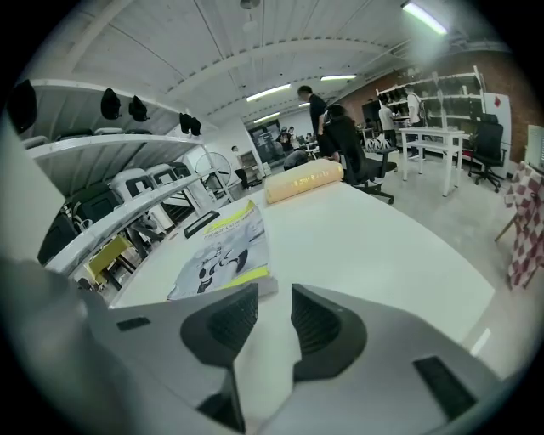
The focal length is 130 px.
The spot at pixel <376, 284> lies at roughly 3.7 inches from the camera.
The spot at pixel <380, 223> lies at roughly 5.9 inches from the camera.
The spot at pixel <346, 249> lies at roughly 5.6 inches from the camera.
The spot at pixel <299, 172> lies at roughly 14.5 inches from the camera.
